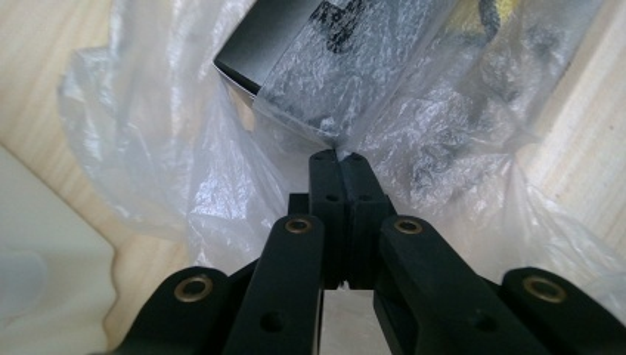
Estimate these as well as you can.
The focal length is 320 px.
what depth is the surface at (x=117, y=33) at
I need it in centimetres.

18.0

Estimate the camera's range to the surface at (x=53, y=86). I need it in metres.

0.185

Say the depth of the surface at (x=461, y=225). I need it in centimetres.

11.8

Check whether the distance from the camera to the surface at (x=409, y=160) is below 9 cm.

no

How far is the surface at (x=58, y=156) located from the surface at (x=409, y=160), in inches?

7.2

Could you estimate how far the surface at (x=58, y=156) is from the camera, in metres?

0.174

